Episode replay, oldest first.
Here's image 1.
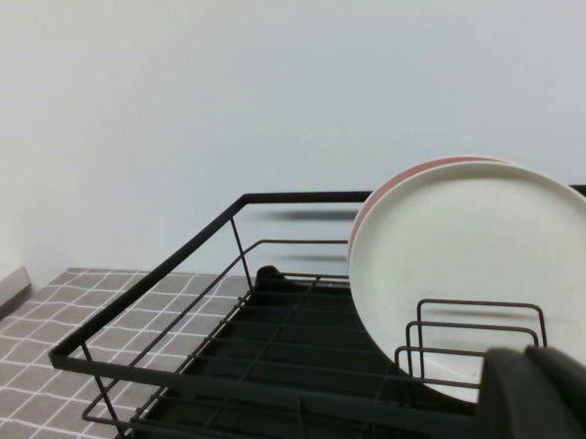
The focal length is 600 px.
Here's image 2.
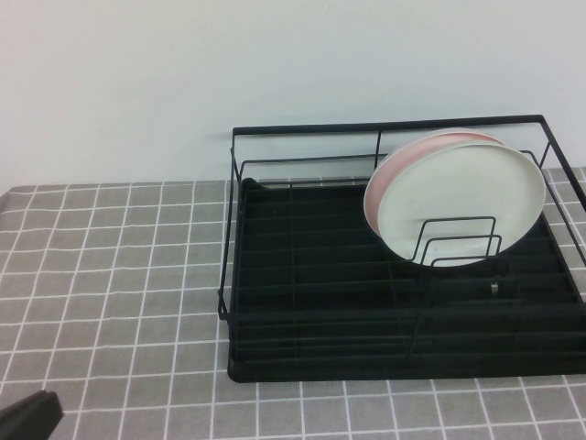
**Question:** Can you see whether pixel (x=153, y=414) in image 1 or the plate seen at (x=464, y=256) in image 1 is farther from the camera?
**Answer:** Pixel (x=153, y=414) in image 1, I'd say.

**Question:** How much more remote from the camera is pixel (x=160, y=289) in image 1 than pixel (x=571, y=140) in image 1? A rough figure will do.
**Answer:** About 0.24 meters.

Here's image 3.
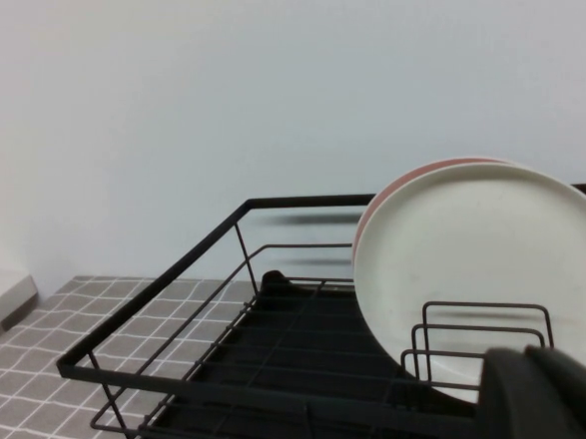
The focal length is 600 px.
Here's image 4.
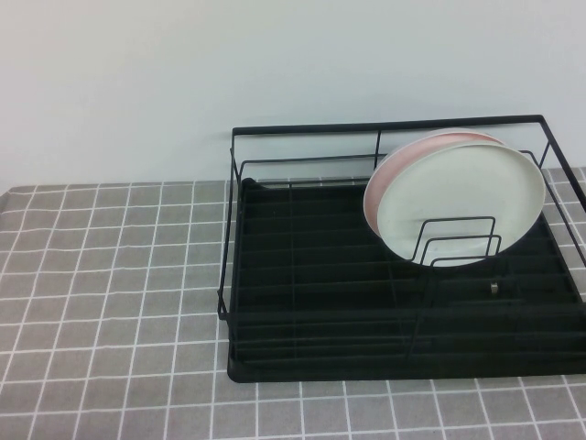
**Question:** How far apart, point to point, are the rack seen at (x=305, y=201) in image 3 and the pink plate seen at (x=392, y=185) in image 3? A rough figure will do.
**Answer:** It comes to 0.20 meters.

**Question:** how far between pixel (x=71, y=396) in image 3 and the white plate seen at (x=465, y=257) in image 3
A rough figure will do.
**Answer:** Estimated: 0.41 meters.

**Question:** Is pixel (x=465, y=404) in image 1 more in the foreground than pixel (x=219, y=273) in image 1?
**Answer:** yes

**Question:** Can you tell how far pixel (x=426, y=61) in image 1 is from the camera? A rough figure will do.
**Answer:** The camera is 0.53 meters from pixel (x=426, y=61) in image 1.

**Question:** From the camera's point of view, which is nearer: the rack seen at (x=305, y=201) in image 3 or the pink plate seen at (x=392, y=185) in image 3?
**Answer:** The pink plate.

